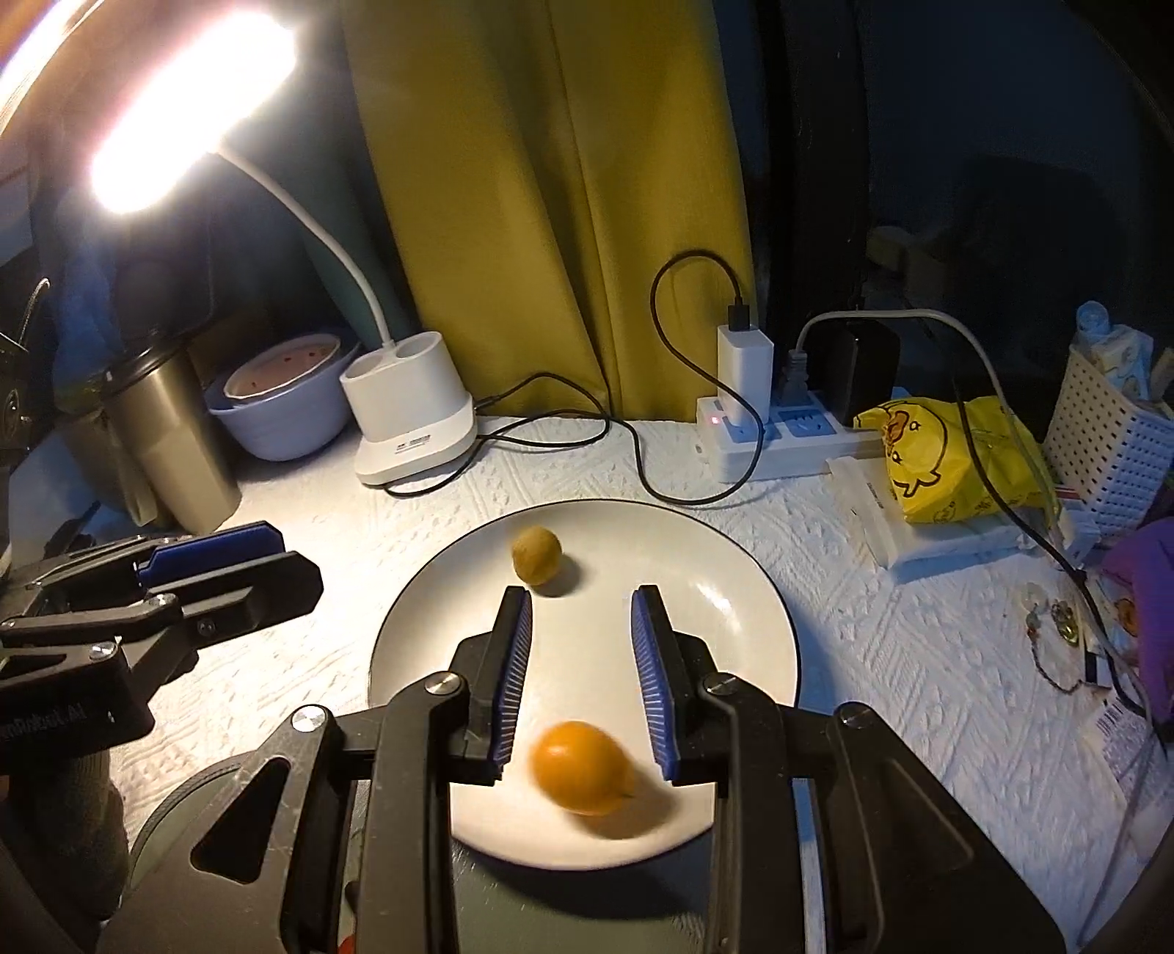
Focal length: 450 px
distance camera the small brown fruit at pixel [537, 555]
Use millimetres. 216 mm
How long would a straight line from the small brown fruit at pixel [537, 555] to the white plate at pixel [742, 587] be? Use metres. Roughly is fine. 0.10 m
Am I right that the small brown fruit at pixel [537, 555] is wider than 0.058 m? No
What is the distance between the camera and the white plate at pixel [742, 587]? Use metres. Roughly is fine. 0.19 m
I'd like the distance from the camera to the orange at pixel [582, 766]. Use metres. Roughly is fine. 0.13 m
